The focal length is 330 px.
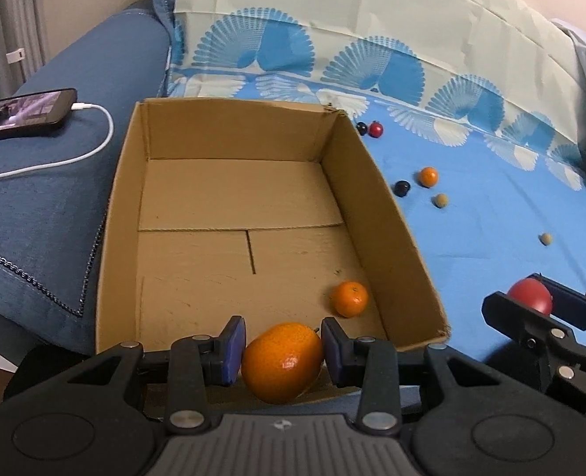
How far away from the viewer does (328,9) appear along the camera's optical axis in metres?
0.597

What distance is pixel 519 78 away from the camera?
71.0 cm

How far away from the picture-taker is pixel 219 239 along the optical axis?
0.386 meters

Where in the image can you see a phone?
[15,116]

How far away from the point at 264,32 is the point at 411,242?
1.900 feet

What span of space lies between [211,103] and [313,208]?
199 millimetres

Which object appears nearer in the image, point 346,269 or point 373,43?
point 346,269

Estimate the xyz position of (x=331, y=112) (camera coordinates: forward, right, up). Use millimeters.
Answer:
(436, 55, 176)

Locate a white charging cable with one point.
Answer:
(88, 154)

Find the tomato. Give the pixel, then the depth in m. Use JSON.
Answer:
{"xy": [530, 297], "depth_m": 0.137}

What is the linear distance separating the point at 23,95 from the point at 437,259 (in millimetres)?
624

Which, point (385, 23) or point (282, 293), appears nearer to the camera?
point (282, 293)

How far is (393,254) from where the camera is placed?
0.339m

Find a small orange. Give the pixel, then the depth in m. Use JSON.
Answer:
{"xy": [351, 299], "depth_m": 0.337}

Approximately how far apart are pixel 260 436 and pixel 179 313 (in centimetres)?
28.8

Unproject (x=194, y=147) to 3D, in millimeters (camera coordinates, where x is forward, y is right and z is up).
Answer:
(441, -140, 130)

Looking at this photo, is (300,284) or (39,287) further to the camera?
(300,284)

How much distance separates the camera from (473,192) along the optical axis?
61.6 cm

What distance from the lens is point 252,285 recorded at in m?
0.361

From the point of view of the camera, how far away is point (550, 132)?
823 millimetres

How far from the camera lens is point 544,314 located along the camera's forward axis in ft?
0.392

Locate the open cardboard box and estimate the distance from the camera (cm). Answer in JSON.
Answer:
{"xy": [386, 215], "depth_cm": 35.1}
